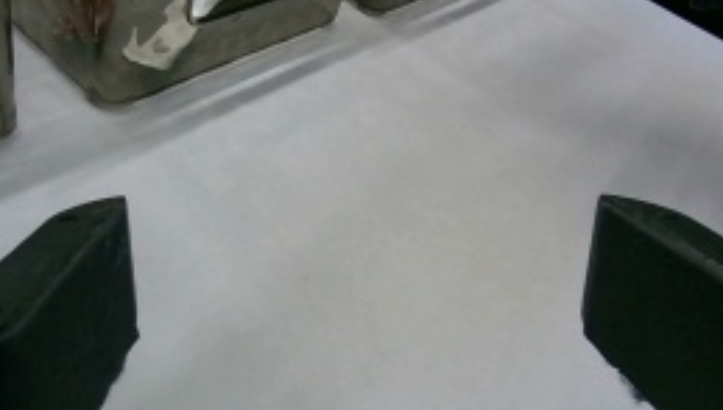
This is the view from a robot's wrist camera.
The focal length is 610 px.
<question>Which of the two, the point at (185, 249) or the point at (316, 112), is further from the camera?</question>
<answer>The point at (316, 112)</answer>
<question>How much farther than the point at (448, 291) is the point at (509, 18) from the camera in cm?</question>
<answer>Approximately 18.1 centimetres</answer>
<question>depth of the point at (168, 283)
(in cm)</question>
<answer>Approximately 18.9 centimetres</answer>
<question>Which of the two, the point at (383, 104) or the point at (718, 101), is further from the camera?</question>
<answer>The point at (718, 101)</answer>
